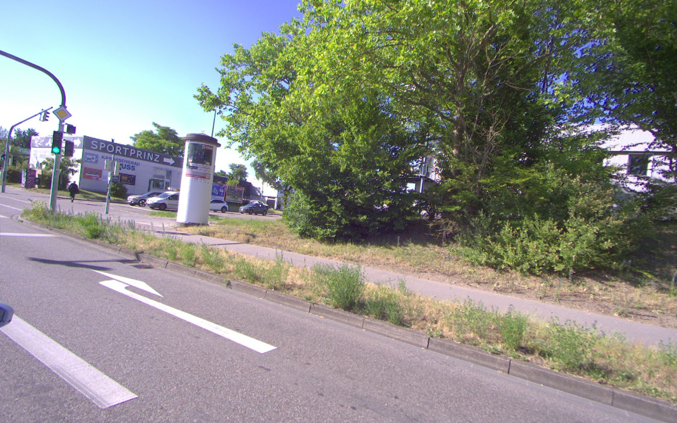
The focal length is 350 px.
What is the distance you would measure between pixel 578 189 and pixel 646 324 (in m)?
3.68

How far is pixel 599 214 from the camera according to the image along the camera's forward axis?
27.3 feet

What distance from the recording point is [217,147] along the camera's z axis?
54.5 ft

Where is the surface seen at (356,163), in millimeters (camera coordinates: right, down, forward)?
(537, -1814, 11351)

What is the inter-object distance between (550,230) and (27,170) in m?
56.7

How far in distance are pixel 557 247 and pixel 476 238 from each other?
6.35 feet

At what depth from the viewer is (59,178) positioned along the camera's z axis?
37369 millimetres

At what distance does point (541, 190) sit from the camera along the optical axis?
937 cm

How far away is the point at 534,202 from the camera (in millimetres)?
9956

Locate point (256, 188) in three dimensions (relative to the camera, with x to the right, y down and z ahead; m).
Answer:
(-18.41, -6.88, 76.42)

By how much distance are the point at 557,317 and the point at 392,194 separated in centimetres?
646

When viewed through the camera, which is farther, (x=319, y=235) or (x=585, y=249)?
(x=319, y=235)

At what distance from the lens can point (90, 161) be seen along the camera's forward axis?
40.7m

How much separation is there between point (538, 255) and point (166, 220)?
1971 cm

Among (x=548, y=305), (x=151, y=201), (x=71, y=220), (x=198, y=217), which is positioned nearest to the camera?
(x=548, y=305)

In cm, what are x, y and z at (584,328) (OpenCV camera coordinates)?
(403, 171, 573)

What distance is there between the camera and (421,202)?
14.9 meters

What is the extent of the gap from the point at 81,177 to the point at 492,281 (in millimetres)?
46615

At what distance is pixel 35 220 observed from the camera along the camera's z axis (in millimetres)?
12335

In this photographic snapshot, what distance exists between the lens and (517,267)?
9115 millimetres

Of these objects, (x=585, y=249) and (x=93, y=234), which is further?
(x=93, y=234)

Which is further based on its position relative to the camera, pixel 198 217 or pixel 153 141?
pixel 153 141

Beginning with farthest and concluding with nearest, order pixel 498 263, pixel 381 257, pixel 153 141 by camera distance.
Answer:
pixel 153 141 > pixel 381 257 > pixel 498 263
